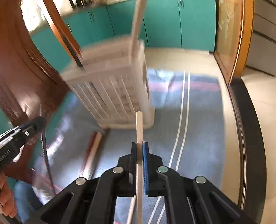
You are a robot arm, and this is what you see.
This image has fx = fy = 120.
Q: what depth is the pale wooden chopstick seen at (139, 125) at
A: Looks like 13.6 cm.
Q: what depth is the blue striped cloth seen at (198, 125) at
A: Looks like 23.0 cm.
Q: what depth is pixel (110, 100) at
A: Looks like 21.7 cm.
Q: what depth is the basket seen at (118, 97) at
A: Looks like 20.8 cm.
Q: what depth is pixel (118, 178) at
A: Looks like 7.2 cm.
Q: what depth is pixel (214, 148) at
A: Looks like 18.8 cm.
